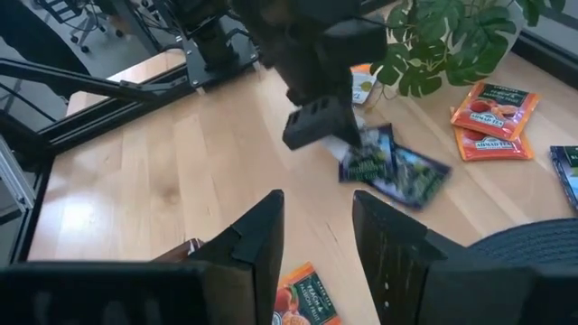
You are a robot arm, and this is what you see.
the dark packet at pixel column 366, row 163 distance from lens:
33.8 centimetres
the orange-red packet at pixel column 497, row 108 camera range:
32.6 centimetres
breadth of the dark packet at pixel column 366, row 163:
5.3 centimetres
